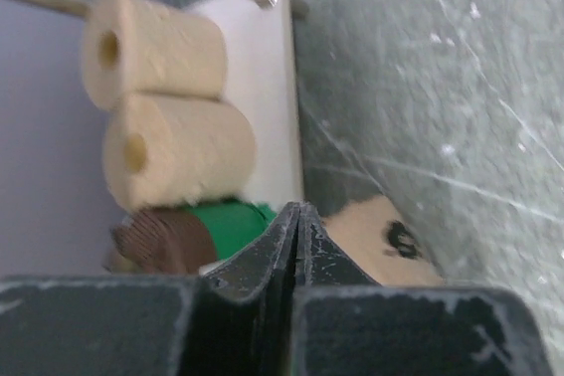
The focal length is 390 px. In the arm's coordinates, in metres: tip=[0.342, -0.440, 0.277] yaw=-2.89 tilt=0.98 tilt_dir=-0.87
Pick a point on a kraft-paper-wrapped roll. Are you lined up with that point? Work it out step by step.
Kraft-paper-wrapped roll: at (142, 46)
Where the gripper would land if lowered vertically: (475, 180)
Gap right in the picture ≈ -0.258 m
Gap up in the picture ≈ 0.128 m
Picture right, in the arm's axes = (cos(yaw), sin(yaw)) = (cos(-2.89), sin(-2.89)) = (-0.969, -0.249)
Picture up, in the arm's axes = (-sin(yaw), cos(yaw)) = (0.249, -0.969)
Move = gap right · picture right + gap up · picture up = -0.258 · (-0.969, -0.249) + 0.128 · (0.249, -0.969) = (0.282, -0.060) m
Goal = tip + move = (0.342, -0.440) + (0.282, -0.060) = (0.624, -0.500) m
Distance to move = √(0.282² + (-0.060)²) = 0.288 m
Lined up (within 0.02 m)? 0.288 ≥ 0.02, so no
